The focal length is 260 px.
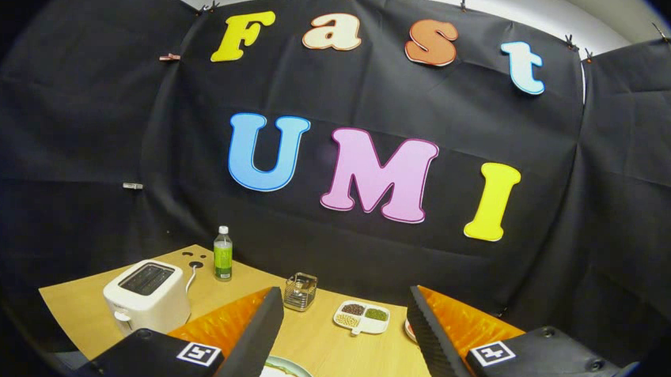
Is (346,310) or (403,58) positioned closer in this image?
(346,310)

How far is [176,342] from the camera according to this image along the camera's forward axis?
6.4 centimetres

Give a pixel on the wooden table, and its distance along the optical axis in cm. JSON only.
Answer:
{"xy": [329, 357], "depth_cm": 47.9}

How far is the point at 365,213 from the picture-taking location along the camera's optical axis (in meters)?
0.837

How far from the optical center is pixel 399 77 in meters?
0.784

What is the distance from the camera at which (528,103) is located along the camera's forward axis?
0.679 m

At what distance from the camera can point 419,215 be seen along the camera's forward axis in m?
0.795

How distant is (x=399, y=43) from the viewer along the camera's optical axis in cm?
77.4

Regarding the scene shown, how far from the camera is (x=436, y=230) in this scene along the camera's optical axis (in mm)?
786

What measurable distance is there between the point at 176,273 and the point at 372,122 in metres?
0.750

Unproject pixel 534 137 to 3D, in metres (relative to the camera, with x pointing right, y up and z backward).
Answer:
(0.682, 0.206, -0.684)

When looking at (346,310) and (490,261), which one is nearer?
(346,310)

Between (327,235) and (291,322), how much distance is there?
1.190 feet

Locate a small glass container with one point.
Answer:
(299, 291)

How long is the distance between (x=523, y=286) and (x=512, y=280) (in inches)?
2.49

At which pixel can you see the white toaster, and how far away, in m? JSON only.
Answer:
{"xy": [145, 298], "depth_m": 0.348}

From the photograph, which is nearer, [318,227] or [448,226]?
[448,226]

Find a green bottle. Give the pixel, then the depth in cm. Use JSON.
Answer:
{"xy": [222, 254], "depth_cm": 75.5}

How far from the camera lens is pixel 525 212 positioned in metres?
0.709

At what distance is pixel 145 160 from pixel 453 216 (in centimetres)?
133.7

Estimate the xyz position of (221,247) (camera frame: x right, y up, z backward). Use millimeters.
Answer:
(-367, -215, -753)
